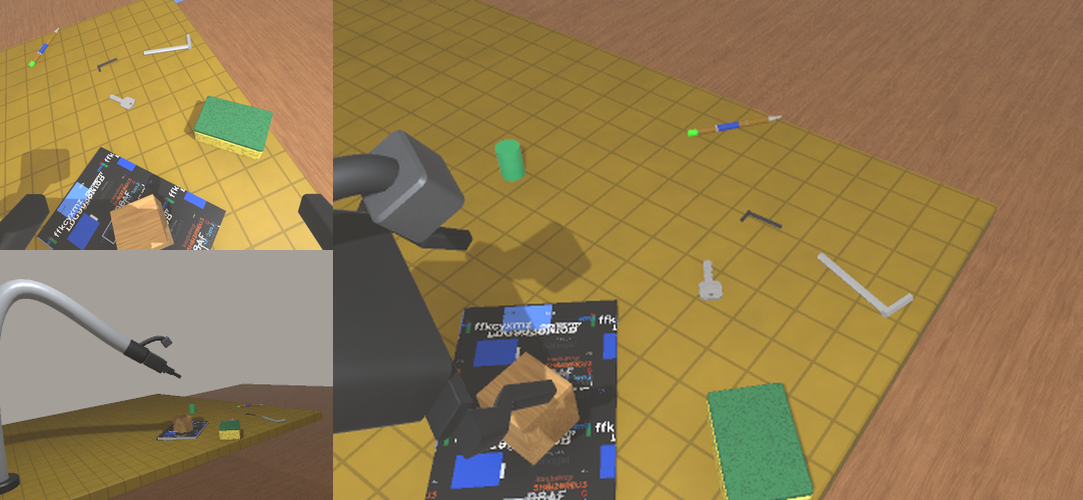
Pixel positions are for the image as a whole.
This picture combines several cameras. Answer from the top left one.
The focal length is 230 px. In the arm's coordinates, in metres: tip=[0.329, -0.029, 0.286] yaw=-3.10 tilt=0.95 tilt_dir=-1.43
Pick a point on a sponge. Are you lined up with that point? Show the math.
Sponge: pixel (233, 126)
Going straight down, the gripper lands at: (197, 236)
Offset right in the picture ≈ 0.052 m
Offset up in the picture ≈ 0.119 m
Picture right, in the arm's axes = (cos(yaw), sin(yaw)) = (cos(-3.10), sin(-3.10)) = (-0.999, -0.042)
Picture up, in the arm's axes = (-sin(yaw), cos(yaw)) = (0.042, -0.999)
Move = offset right · picture right + offset up · picture up = 0.052 · (-0.999, -0.042) + 0.119 · (0.042, -0.999) = (-0.047, -0.121) m
Target = tip + move = (0.329, -0.029) + (-0.047, -0.121) = (0.282, -0.150) m
Distance to move = √((-0.047)² + (-0.121)²) = 0.130 m
Lined up (within 0.02 m)? 0.130 ≥ 0.02, so no
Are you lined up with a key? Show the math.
Key: pixel (124, 101)
Going straight down, the gripper lands at: (197, 236)
Offset right in the picture ≈ -0.108 m
Offset up in the picture ≈ 0.193 m
Picture right, in the arm's axes = (cos(yaw), sin(yaw)) = (cos(-3.10), sin(-3.10)) = (-0.999, -0.042)
Picture up, in the arm's axes = (-sin(yaw), cos(yaw)) = (0.042, -0.999)
Move = offset right · picture right + offset up · picture up = -0.108 · (-0.999, -0.042) + 0.193 · (0.042, -0.999) = (0.116, -0.188) m
Target = tip + move = (0.329, -0.029) + (0.116, -0.188) = (0.445, -0.217) m
Distance to move = √(0.116² + (-0.188)²) = 0.221 m
Lined up (within 0.02 m)? 0.221 ≥ 0.02, so no
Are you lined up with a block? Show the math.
Block: pixel (140, 228)
Going straight down, the gripper lands at: (197, 236)
Offset right in the picture ≈ -0.052 m
Offset up in the picture ≈ 0.004 m
Picture right, in the arm's axes = (cos(yaw), sin(yaw)) = (cos(-3.10), sin(-3.10)) = (-0.999, -0.042)
Picture up, in the arm's axes = (-sin(yaw), cos(yaw)) = (0.042, -0.999)
Move = offset right · picture right + offset up · picture up = -0.052 · (-0.999, -0.042) + 0.004 · (0.042, -0.999) = (0.052, -0.002) m
Target = tip + move = (0.329, -0.029) + (0.052, -0.002) = (0.381, -0.031) m
Distance to move = √(0.052² + (-0.002)²) = 0.052 m
Lined up (within 0.02 m)? 0.052 ≥ 0.02, so no
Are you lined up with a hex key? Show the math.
Hex key: pixel (171, 48)
Going straight down, the gripper lands at: (197, 236)
Offset right in the picture ≈ -0.032 m
Offset up in the picture ≈ 0.301 m
Picture right, in the arm's axes = (cos(yaw), sin(yaw)) = (cos(-3.10), sin(-3.10)) = (-0.999, -0.042)
Picture up, in the arm's axes = (-sin(yaw), cos(yaw)) = (0.042, -0.999)
Move = offset right · picture right + offset up · picture up = -0.032 · (-0.999, -0.042) + 0.301 · (0.042, -0.999) = (0.045, -0.299) m
Target = tip + move = (0.329, -0.029) + (0.045, -0.299) = (0.374, -0.328) m
Distance to move = √(0.045² + (-0.299)²) = 0.302 m
Lined up (within 0.02 m)? 0.302 ≥ 0.02, so no
